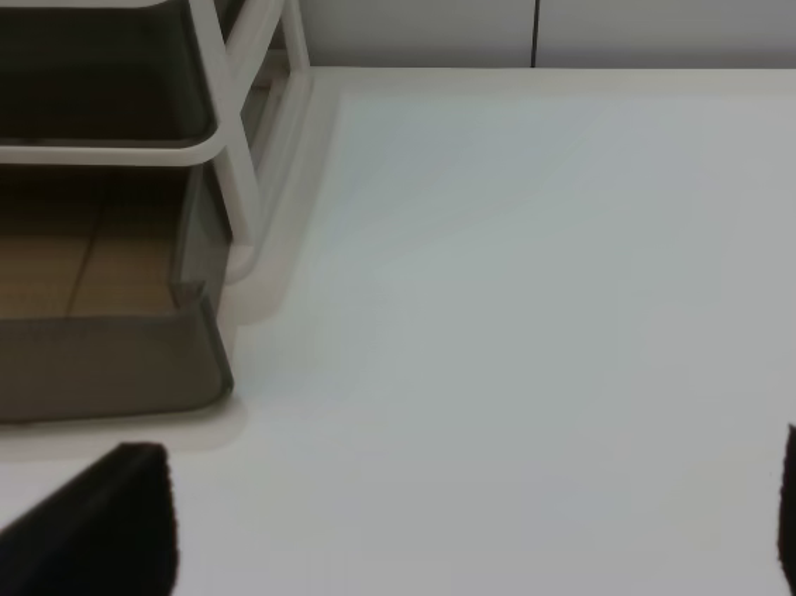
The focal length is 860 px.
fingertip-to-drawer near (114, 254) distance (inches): 15.8
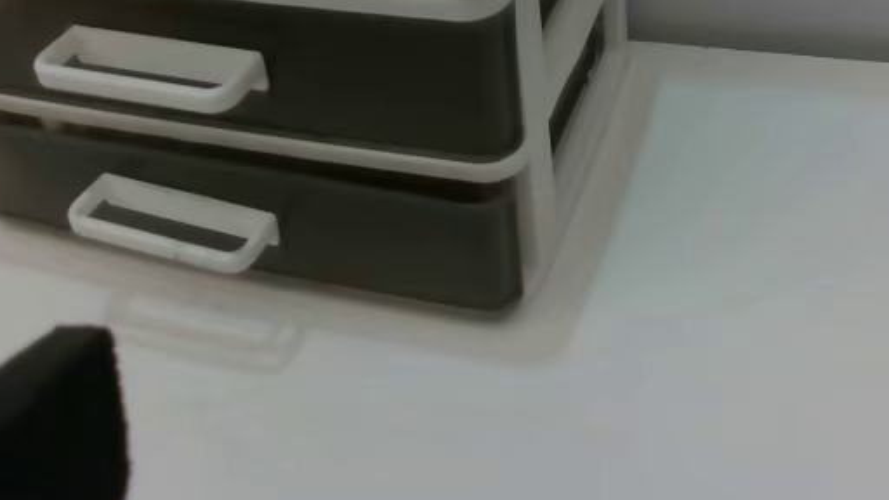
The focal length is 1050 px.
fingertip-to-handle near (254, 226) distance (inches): 15.9
